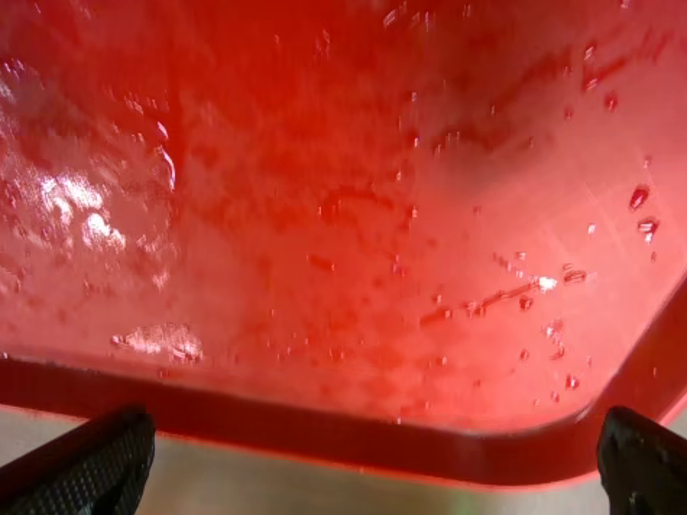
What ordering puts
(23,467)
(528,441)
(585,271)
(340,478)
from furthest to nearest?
(340,478) → (528,441) → (585,271) → (23,467)

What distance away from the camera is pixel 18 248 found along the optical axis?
0.156 metres

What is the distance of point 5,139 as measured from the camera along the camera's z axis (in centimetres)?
12.9

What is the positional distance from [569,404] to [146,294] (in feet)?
0.491

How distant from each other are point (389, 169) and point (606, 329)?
3.26 inches

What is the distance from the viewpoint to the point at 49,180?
0.135 meters

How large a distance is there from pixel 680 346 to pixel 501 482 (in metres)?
0.087

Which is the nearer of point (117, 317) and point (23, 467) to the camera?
point (23, 467)

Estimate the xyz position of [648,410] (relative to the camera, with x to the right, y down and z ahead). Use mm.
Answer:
(94, 47, 138)

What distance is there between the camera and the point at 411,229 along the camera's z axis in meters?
0.124

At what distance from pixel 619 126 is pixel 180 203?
0.112 metres

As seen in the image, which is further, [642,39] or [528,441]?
[528,441]

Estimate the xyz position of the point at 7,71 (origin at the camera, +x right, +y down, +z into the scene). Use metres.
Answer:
(-0.079, -0.044, 0.116)

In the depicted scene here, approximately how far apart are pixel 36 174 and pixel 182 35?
64 mm

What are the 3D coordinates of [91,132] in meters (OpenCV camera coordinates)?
(-0.063, -0.032, 0.122)

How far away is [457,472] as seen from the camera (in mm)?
180

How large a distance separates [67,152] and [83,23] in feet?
0.119

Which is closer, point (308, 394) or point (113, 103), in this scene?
point (113, 103)

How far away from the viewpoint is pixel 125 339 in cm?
17.7

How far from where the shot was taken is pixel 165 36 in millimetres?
104

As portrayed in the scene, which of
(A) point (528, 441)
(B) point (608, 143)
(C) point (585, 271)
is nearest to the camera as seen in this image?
(B) point (608, 143)

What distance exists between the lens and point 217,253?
14.1cm

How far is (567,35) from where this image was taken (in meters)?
0.089
